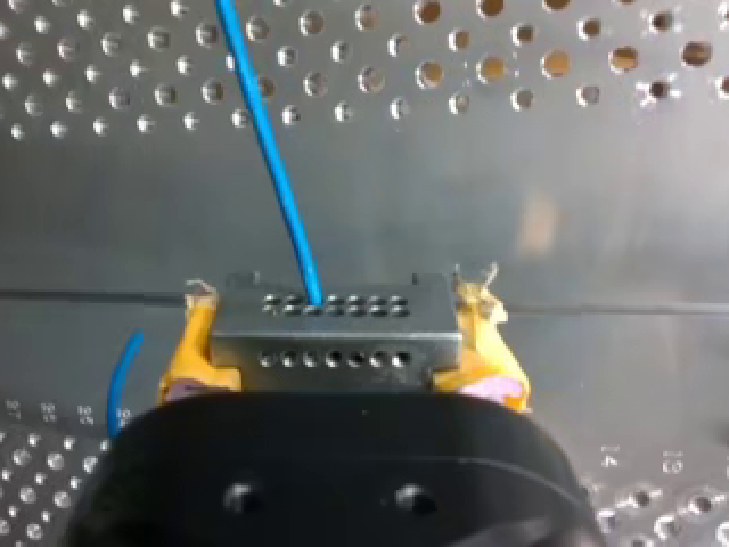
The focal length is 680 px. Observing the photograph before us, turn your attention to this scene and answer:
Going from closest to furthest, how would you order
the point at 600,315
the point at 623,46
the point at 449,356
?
the point at 449,356
the point at 623,46
the point at 600,315

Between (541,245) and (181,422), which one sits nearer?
(181,422)

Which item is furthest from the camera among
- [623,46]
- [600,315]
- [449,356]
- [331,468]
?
[600,315]

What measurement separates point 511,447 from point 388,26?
0.181m

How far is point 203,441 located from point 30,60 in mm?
244

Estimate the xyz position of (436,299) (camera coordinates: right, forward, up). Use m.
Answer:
(0.013, 0.126, -0.005)

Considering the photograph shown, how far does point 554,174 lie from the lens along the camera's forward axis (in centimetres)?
22.8

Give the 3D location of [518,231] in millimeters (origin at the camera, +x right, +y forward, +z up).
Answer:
(52, 236, 14)

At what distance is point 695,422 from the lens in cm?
23.6

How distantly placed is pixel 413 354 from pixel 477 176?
13.0 centimetres

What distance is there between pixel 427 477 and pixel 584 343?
0.176 metres

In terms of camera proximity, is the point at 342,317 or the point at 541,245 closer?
the point at 342,317

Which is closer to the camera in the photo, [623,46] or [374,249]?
[623,46]

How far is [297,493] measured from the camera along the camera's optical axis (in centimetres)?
7.4

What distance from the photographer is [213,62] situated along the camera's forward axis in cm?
24.9

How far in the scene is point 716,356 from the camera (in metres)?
0.229

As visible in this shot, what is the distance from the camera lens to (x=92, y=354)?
0.963ft

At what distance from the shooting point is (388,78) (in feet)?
0.769

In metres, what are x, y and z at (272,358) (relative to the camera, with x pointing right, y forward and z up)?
(-0.016, 0.119, -0.015)

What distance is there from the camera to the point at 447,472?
0.077 m

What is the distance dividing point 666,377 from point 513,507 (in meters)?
0.182

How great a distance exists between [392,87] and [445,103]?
1.9 centimetres

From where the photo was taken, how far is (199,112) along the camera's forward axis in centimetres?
25.5
